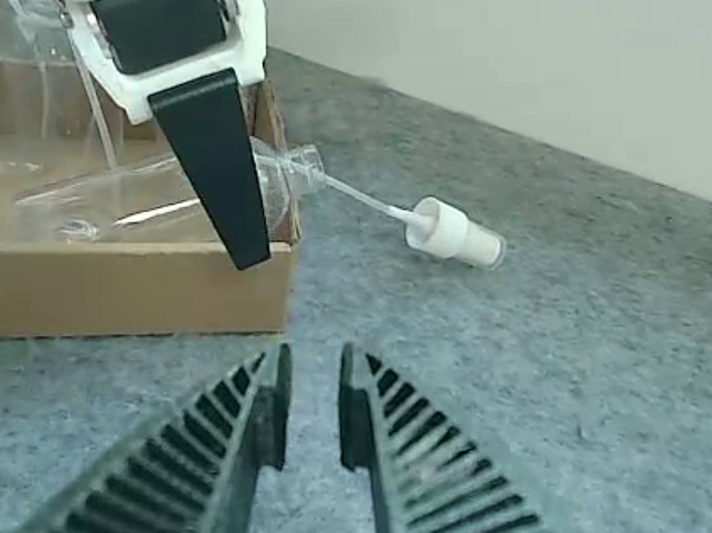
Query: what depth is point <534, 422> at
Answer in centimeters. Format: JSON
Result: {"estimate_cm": 27.0}
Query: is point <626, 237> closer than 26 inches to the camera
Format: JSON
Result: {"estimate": true}
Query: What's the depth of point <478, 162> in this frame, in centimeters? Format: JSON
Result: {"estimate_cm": 41.8}
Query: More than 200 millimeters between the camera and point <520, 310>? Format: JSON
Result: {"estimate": true}
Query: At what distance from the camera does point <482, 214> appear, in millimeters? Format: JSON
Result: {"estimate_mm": 375}
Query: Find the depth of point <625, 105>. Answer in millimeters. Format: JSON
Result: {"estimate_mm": 417}
